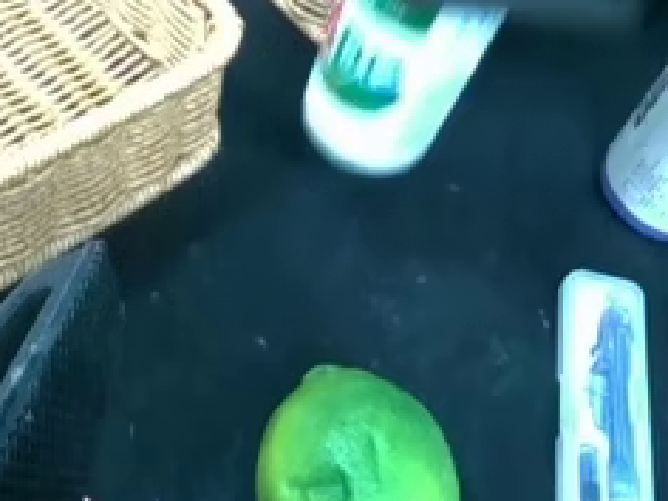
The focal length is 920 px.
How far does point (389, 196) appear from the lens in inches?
16.08

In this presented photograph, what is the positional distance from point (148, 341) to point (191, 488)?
0.195 ft

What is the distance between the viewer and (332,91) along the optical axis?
319mm

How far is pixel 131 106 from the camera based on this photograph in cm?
32.3

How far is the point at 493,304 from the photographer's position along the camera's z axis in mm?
389

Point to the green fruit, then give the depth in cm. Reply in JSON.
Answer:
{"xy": [358, 493], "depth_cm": 27.0}

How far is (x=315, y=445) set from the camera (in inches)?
11.01

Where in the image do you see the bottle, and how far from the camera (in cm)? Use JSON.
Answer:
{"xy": [386, 91], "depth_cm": 30.6}

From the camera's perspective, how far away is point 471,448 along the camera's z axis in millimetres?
351

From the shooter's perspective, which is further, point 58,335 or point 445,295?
point 445,295

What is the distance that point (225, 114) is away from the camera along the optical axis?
16.29 inches

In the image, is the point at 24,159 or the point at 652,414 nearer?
the point at 24,159

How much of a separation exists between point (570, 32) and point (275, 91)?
0.569 ft

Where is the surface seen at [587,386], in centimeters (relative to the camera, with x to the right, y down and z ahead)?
(10.4, 5.6, 36.8)

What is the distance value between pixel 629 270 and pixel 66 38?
273mm

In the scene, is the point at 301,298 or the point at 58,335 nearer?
the point at 58,335

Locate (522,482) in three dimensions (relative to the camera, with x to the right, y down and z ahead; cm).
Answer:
(7.3, 9.0, 34.7)

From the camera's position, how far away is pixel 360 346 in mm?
365

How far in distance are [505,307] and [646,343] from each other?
0.07 m
